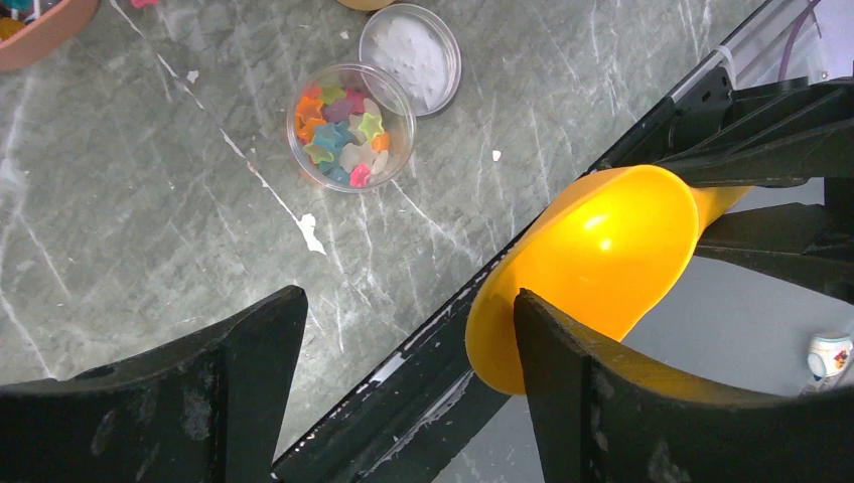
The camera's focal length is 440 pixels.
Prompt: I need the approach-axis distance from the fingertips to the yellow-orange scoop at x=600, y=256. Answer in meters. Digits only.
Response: 0.022

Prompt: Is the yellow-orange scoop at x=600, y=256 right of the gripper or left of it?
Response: right

